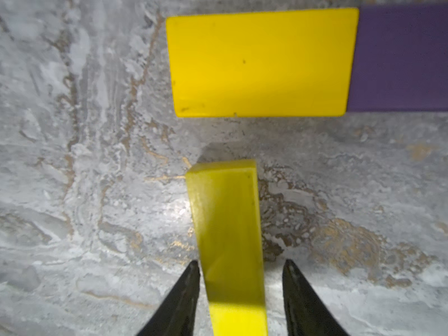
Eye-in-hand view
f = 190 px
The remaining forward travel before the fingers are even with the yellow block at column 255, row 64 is 0.8cm.
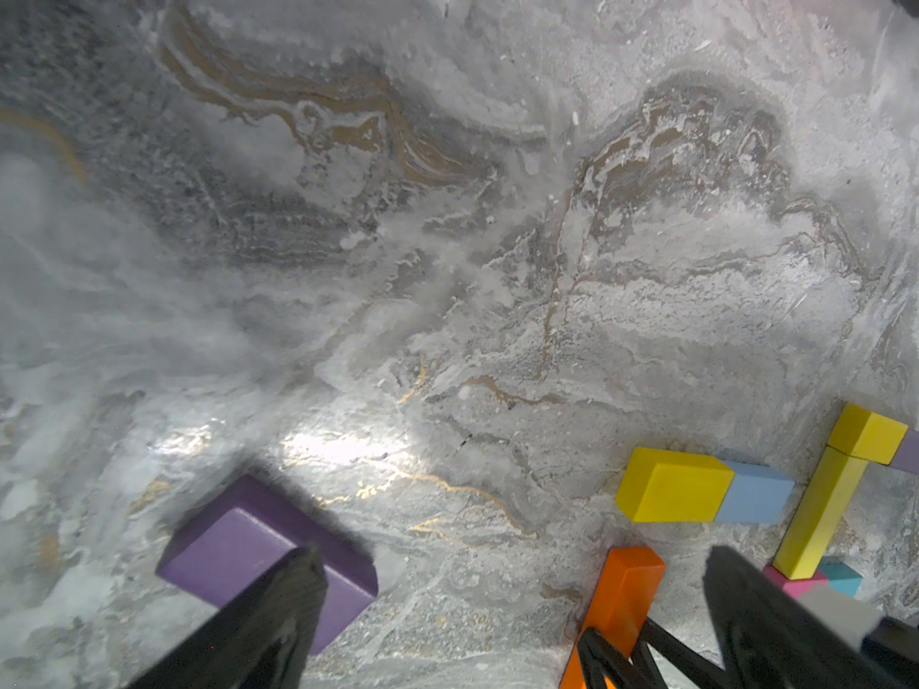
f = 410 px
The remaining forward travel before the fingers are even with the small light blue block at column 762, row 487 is 10.6cm.
